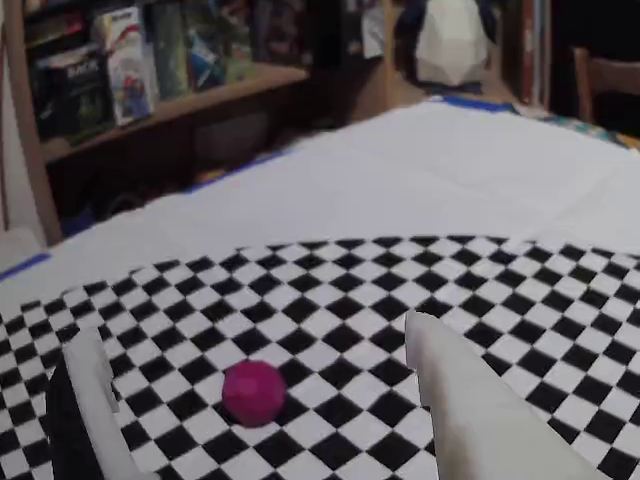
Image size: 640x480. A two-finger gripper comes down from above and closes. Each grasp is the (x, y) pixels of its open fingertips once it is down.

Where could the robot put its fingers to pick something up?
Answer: [[209, 416], [308, 394]]

